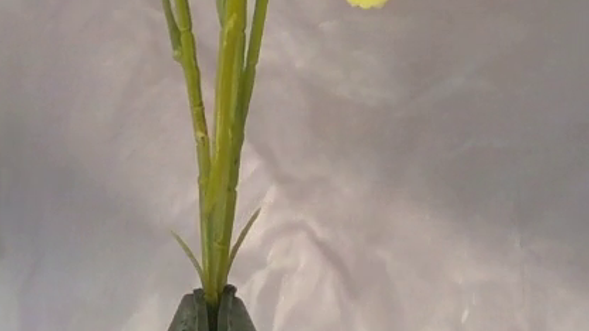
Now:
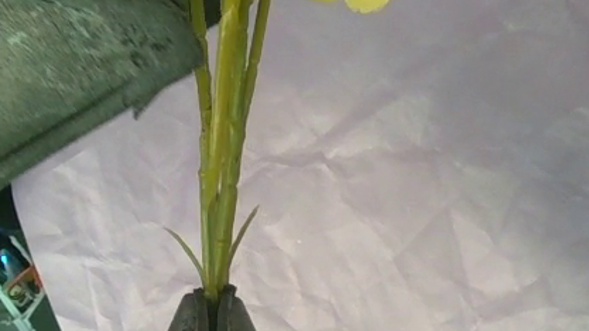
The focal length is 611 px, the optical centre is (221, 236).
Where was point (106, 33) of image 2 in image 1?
moved
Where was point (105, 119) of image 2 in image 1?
moved
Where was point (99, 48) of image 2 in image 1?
moved
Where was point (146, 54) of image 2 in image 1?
moved
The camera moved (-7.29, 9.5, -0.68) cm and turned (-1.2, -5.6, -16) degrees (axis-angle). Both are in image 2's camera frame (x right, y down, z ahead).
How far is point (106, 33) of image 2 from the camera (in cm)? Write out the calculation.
Same point in image 1: it moved, so can't triangulate
Estimated depth: about 10.0 cm
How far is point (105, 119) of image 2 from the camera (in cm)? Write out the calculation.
Same point in image 1: it moved, so can't triangulate
Estimated depth: about 10.8 cm
